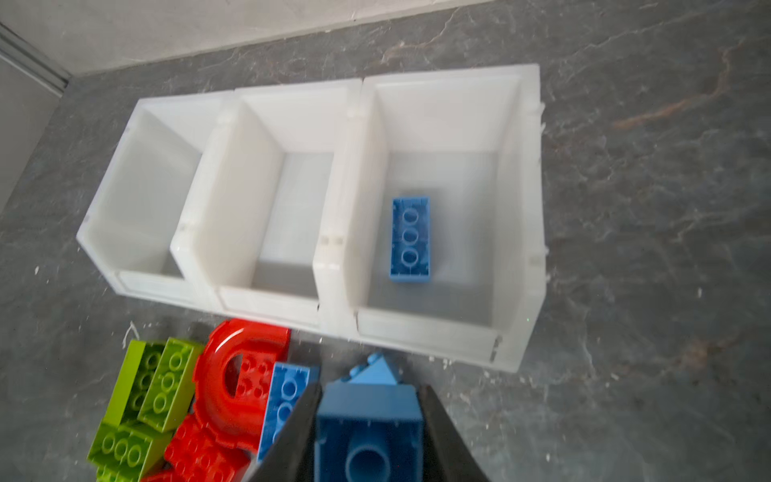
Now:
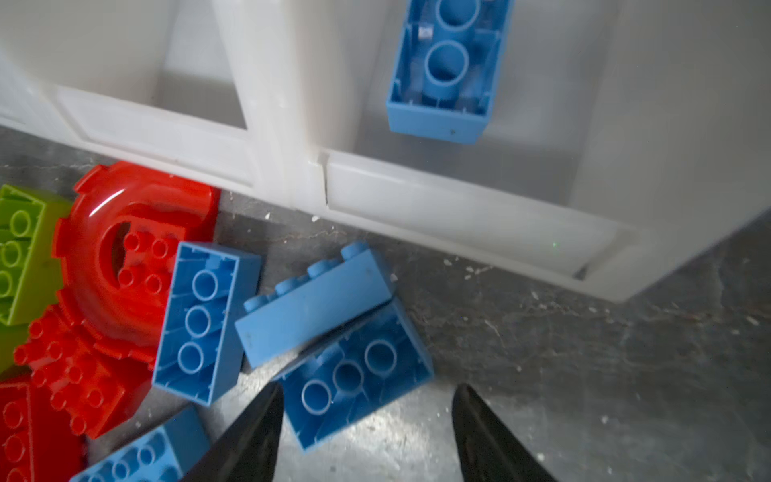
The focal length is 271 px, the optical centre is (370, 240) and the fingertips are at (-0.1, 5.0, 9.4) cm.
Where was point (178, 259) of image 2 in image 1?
[273, 375]
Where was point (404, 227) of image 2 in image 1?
[400, 342]
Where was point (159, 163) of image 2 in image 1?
[267, 319]
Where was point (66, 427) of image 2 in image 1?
out of view
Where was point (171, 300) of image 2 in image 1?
[269, 401]
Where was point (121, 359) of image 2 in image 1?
[233, 448]
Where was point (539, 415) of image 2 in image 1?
[506, 460]
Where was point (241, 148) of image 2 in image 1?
[315, 311]
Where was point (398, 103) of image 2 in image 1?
[393, 275]
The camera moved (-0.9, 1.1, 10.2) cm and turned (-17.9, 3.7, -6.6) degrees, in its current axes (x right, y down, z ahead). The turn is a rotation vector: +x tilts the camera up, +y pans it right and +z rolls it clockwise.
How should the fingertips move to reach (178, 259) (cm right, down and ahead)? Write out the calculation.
In image 1: (273, 375)
Lens distortion: small
Corrected for the turn = (273, 375) rotated by (17.9, -3.7, 6.6) degrees = (253, 271)
Parallax in x = 253 − 178 = 75 px
Pixels from centre = 253 − 370 = -117 px
Depth = (focal length × move right − pixels from centre × move ahead) ÷ parallax = (271 × (-0.9) − (-117) × 10.2) ÷ 75 = (-243.9 − (-1193.4)) ÷ 75 = 949.5 ÷ 75 = 12.7 cm
Right of the camera = (x − centre x) × depth ÷ focal length = (178 − 370) × 12.7 ÷ 271 = -9.0 cm
Down from the camera = (y − centre y) × depth ÷ focal length = (259 − 240) × 12.7 ÷ 271 = 0.9 cm
From the fingertips = (right, down, depth) − fingertips = (-9.0, 0.9, 12.7) − (-0.1, 5.0, 9.4) = (-8.9, -4.1, 3.3) cm
Between the fingers? no
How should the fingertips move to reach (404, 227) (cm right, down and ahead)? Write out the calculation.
In image 1: (400, 342)
Lens distortion: small
Corrected for the turn = (400, 342) rotated by (17.9, -3.7, 6.6) degrees = (375, 254)
Parallax in x = 375 − 404 = -29 px
Pixels from centre = 375 − 370 = 5 px
Depth = (focal length × move right − pixels from centre × move ahead) ÷ parallax = (271 × (-0.9) − 5 × 10.2) ÷ (-29) = (-243.9 − 51) ÷ (-29) = -294.9 ÷ (-29) = 10.2 cm
Right of the camera = (x − centre x) × depth ÷ focal length = (404 − 370) × 10.2 ÷ 271 = 1.3 cm
Down from the camera = (y − centre y) × depth ÷ focal length = (227 − 240) × 10.2 ÷ 271 = -0.5 cm
From the fingertips = (right, down, depth) − fingertips = (1.3, -0.5, 10.2) − (-0.1, 5.0, 9.4) = (1.4, -5.5, 0.8) cm
Between the fingers? no
